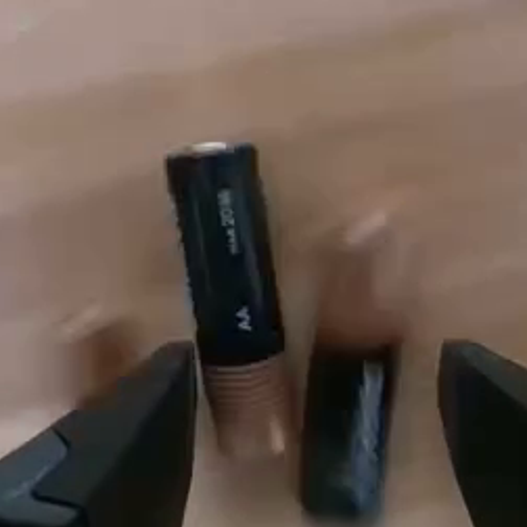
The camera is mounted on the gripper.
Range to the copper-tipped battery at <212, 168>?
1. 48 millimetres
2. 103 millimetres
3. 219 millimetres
2.
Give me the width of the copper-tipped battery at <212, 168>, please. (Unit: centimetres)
1.3 centimetres
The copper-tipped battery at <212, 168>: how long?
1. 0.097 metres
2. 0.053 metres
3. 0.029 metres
2.
